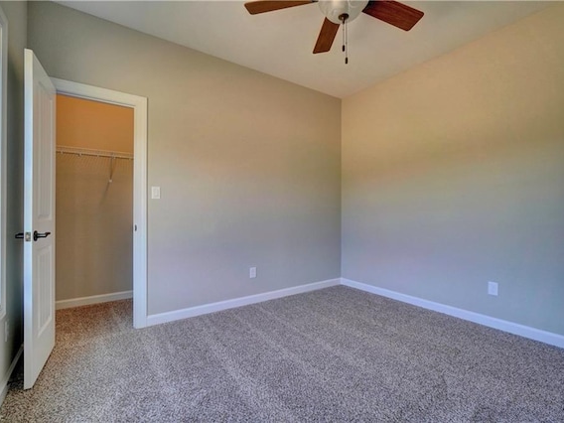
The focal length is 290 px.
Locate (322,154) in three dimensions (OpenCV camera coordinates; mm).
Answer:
(559, -787, 3977)

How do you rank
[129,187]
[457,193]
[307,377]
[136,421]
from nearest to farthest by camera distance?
[136,421] → [307,377] → [457,193] → [129,187]

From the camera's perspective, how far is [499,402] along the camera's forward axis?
1602mm

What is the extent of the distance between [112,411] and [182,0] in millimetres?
2769

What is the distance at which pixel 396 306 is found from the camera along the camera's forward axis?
3193 mm

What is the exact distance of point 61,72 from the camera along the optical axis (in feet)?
7.66

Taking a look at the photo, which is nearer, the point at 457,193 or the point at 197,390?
the point at 197,390

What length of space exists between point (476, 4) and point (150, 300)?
370 cm

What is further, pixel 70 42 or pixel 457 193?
pixel 457 193

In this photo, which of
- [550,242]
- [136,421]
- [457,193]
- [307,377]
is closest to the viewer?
[136,421]

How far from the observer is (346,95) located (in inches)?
158

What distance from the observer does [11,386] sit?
1.75 meters

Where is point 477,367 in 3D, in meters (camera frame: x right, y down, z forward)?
(1.34, 1.07, 1.95)

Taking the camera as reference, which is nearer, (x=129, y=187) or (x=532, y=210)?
(x=532, y=210)

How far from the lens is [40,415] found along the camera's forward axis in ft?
4.99

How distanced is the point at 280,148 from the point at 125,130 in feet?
6.20

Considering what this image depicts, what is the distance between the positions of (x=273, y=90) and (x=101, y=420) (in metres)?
3.34

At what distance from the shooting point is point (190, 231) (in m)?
2.92

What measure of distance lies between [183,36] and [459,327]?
12.2 feet

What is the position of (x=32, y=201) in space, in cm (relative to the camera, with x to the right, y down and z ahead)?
(-150, -6, 176)

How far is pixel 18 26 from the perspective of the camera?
78.6 inches

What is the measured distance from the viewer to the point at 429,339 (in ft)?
7.83

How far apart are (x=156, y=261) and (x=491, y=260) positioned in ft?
10.2
